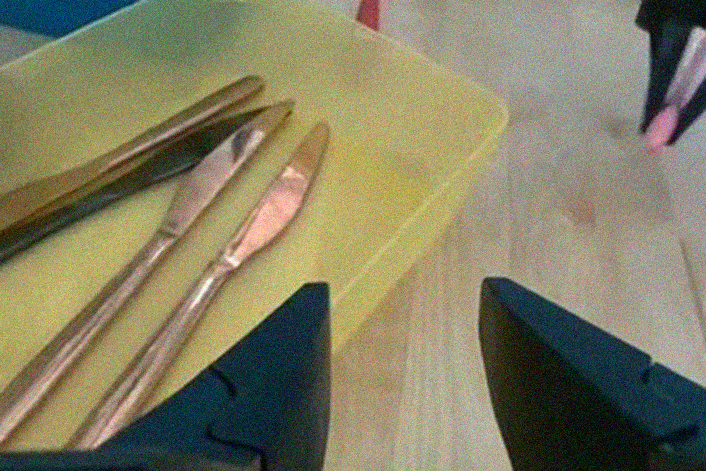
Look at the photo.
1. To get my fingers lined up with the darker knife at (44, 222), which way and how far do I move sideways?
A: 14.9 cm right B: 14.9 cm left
B
